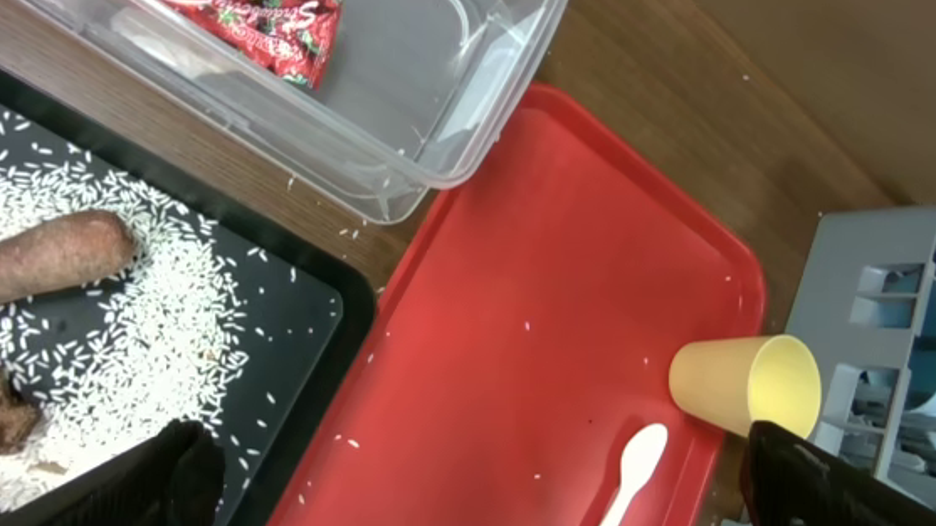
### Someone says the brown sausage-shaped scrap at column 79, row 247 is nearer to the camera than the yellow cup at column 743, row 380. Are they right?
Yes.

### The yellow cup at column 743, row 380 gets reached by a sideways scan starting at the image centre if the scan goes which way, right or left?
Right.

